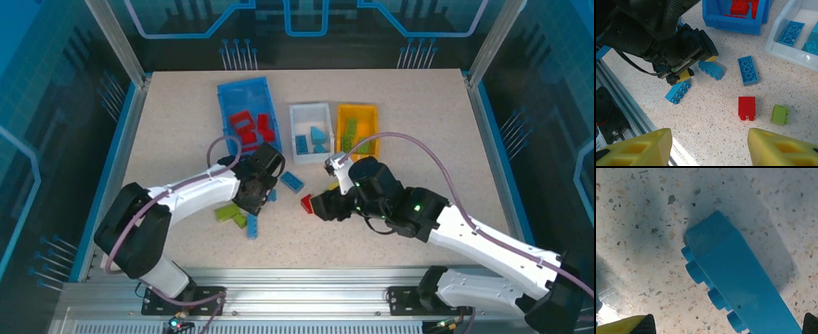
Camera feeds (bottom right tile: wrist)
Operator: how far ahead along the gripper direction is the long blue lego at pixel (736, 281)
Robot: In the pointing direction, the distance still to close between the jaws and the long blue lego at pixel (736, 281) is 1.2 centimetres.
Operator: left/right + up/down from the tool axis to the long blue lego at pixel (736, 281)
Robot: In the wrist camera view, aligning the jaws with the long blue lego at pixel (736, 281) takes a move of 0.2 centimetres to the right and 1.2 centimetres up.
